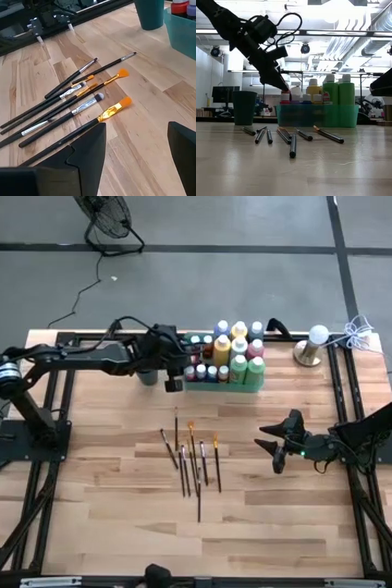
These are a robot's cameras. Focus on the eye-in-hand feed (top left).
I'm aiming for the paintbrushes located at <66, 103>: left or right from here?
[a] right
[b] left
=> [b]
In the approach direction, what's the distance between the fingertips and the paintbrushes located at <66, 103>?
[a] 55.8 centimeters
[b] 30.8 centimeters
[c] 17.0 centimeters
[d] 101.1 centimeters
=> [c]
